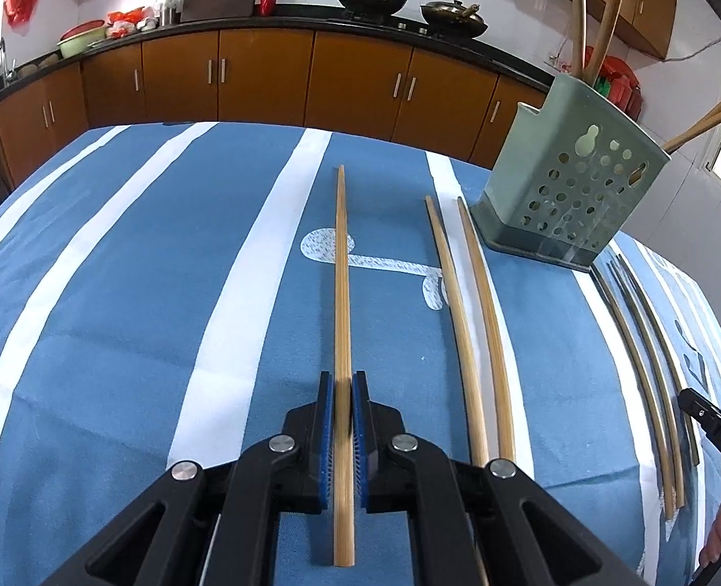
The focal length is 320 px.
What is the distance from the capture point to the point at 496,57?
1312 mm

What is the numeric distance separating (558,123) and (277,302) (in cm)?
19.5

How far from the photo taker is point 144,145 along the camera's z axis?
242 millimetres

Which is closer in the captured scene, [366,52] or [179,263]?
[179,263]

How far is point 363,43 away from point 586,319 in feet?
3.988

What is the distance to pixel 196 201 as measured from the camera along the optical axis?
19.3cm

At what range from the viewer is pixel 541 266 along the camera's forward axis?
228mm

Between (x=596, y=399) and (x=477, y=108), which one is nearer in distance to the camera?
(x=596, y=399)

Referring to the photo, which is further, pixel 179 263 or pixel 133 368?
pixel 179 263

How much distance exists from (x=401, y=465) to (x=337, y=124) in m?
1.349

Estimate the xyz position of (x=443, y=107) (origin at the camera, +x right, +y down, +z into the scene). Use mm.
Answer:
(354, -774, 1124)

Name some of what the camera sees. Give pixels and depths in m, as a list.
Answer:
- chopstick (342, 287): 0.162 m
- bench (114, 302): 0.129 m
- green perforated holder (563, 174): 0.172 m

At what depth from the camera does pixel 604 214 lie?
0.636 ft

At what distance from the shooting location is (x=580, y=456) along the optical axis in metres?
0.124

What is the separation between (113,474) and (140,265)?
0.115 m

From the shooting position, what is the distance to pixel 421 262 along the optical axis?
0.195 meters

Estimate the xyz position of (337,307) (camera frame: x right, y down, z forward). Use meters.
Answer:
(-0.011, 0.007, 0.154)

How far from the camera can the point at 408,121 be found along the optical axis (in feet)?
3.875
